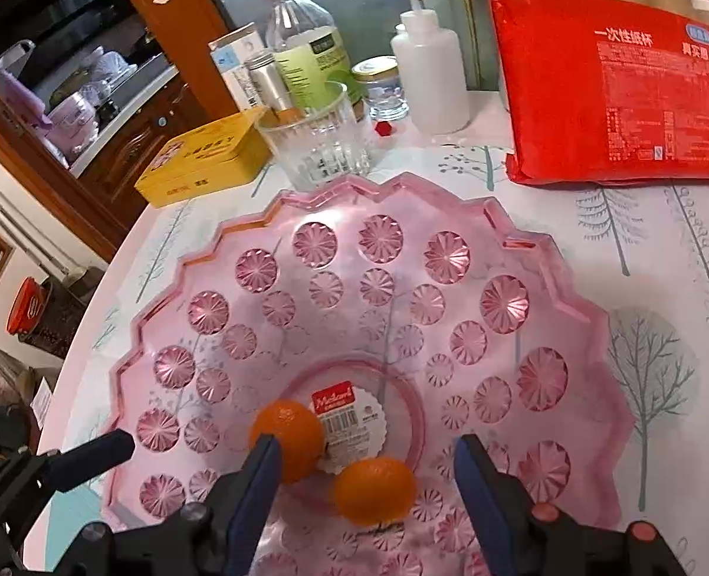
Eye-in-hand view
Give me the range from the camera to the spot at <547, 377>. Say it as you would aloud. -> Fourteen centimetres
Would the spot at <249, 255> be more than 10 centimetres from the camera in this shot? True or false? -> True
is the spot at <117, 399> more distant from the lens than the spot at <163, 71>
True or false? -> False
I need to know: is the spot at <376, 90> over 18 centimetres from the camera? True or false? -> True
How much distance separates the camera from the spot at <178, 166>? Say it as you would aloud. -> Thirty-eight centimetres
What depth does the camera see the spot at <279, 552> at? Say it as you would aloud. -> Fifteen centimetres
